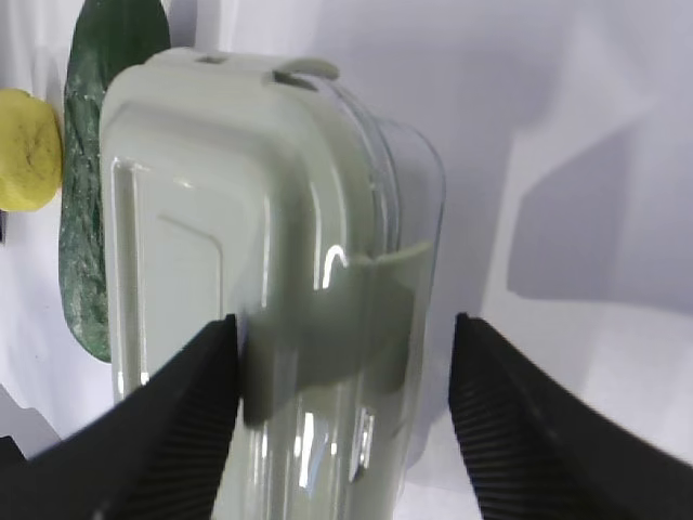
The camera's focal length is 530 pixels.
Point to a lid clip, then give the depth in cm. column 357, row 276, 10.0 centimetres
